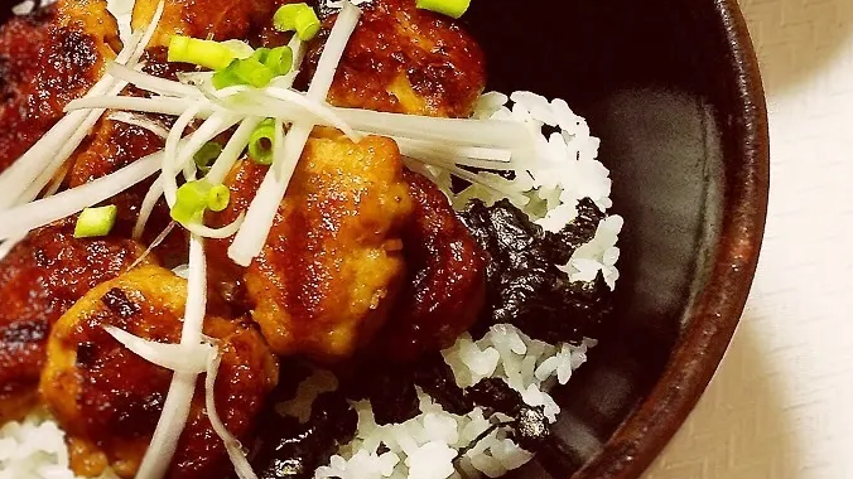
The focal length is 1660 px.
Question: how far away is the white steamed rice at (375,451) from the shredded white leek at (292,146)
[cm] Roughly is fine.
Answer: around 5 cm

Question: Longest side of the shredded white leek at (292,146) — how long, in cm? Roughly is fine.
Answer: around 4 cm

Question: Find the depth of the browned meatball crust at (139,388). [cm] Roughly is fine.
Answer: around 25 cm

